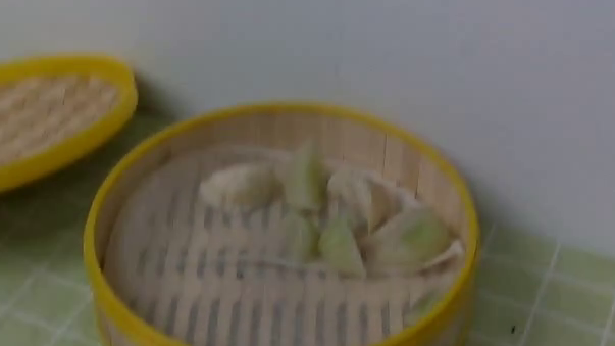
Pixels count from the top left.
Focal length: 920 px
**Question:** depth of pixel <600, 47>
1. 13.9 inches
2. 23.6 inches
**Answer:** 2

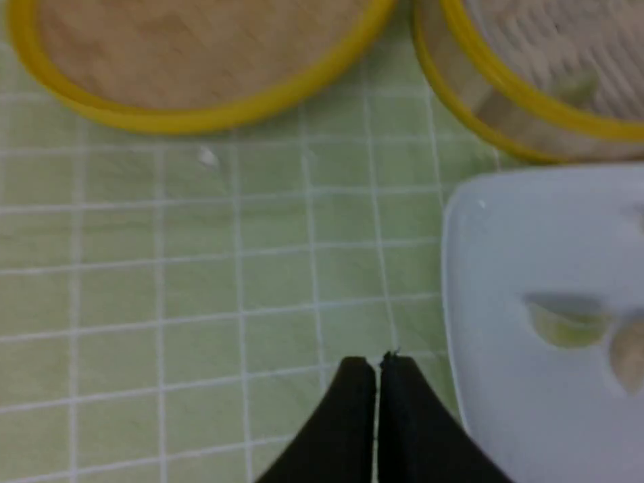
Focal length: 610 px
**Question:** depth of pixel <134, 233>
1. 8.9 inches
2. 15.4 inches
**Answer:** 2

